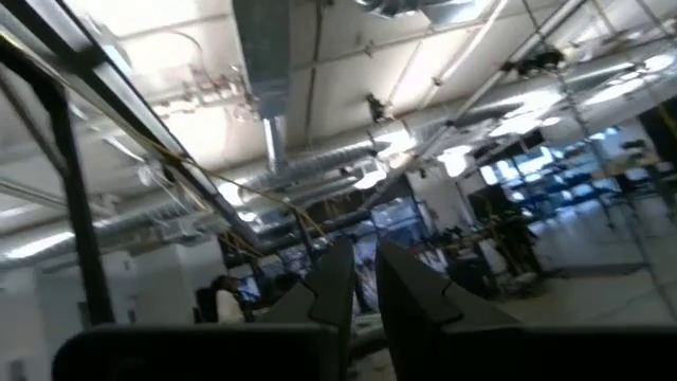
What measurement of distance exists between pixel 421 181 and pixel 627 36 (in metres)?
3.247

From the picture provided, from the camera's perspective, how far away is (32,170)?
3.294 meters

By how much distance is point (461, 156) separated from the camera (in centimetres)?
555.5

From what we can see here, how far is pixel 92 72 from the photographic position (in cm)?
150.8

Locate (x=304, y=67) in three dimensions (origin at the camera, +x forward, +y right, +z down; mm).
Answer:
(3487, -330, -1296)

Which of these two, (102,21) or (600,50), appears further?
(600,50)

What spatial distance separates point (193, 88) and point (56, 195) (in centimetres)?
213.6

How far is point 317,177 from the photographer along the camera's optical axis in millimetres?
5637

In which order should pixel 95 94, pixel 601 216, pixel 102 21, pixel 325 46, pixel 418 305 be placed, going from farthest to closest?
pixel 601 216
pixel 325 46
pixel 102 21
pixel 95 94
pixel 418 305

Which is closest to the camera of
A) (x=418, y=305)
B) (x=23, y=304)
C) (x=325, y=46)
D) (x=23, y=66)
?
(x=418, y=305)

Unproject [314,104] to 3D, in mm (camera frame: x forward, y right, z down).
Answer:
(4236, -269, -1112)

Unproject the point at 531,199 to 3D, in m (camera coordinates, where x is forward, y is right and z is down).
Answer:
(5.038, 2.901, 0.083)

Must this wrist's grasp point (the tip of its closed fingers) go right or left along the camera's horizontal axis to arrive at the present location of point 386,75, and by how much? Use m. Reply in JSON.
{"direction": "right", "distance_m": 0.598}

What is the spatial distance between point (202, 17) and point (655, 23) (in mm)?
5290

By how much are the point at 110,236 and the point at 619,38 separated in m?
7.446

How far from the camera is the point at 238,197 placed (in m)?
5.134

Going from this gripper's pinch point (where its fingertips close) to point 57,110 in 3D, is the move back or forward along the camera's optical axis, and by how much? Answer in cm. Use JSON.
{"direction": "forward", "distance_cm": 70.4}

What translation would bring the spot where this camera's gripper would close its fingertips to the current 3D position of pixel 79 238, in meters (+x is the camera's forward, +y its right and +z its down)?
(0.644, -0.583, 0.081)

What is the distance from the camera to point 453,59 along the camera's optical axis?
4.245m

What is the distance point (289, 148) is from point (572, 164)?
4.190 metres

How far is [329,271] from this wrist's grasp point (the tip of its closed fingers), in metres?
0.032

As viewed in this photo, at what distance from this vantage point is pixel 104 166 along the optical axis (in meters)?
3.812

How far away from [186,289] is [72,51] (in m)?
4.356

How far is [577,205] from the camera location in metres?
4.822

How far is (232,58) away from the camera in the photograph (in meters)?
3.046

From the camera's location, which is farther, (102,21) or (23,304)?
(23,304)
